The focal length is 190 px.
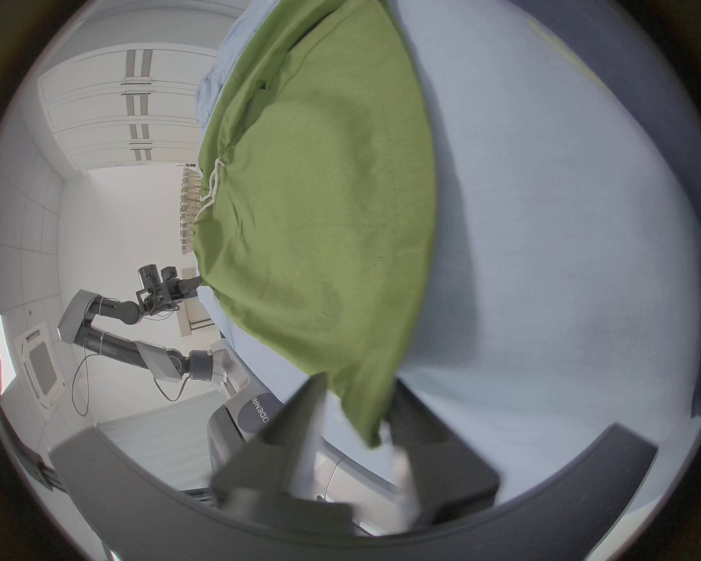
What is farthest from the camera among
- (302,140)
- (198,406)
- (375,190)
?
(198,406)

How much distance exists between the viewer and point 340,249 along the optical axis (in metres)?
0.093

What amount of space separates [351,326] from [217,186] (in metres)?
0.330

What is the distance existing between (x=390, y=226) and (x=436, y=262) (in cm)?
2.3

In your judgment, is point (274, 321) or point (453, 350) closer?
point (453, 350)

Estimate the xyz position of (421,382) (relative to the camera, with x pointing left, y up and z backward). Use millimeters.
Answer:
(-31, -44, -73)

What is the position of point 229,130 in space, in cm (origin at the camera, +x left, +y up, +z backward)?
(14.6, 18.3, -16.8)

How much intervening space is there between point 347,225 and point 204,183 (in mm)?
409

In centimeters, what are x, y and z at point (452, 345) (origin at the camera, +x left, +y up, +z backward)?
(-3.8, -2.4, -6.3)

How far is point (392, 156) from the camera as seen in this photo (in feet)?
0.239

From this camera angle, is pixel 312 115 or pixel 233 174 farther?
pixel 233 174

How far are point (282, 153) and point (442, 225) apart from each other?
4.86 inches

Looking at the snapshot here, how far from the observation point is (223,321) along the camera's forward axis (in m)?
0.383

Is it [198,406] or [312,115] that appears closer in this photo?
[312,115]

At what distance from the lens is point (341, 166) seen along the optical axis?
8.5cm

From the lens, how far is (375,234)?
8.0cm

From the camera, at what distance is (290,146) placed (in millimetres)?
110

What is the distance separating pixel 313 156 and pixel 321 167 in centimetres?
1.2

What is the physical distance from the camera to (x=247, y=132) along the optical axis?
15.7 centimetres

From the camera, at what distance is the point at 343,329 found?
99mm

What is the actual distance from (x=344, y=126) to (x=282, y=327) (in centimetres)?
13.9

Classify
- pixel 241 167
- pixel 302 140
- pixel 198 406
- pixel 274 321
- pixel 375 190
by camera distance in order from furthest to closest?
pixel 198 406 > pixel 241 167 > pixel 274 321 > pixel 302 140 > pixel 375 190

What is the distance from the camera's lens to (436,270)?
0.213ft
